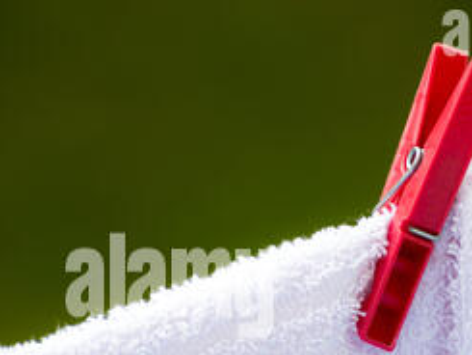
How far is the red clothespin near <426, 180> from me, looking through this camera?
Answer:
Approximately 27.2 centimetres.
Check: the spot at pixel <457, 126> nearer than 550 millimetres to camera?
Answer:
Yes.
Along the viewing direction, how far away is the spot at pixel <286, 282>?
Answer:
Approximately 27.0 centimetres.
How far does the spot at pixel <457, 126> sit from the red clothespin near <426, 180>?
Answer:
Approximately 1.4 centimetres.
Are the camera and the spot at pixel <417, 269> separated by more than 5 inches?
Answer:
Yes.
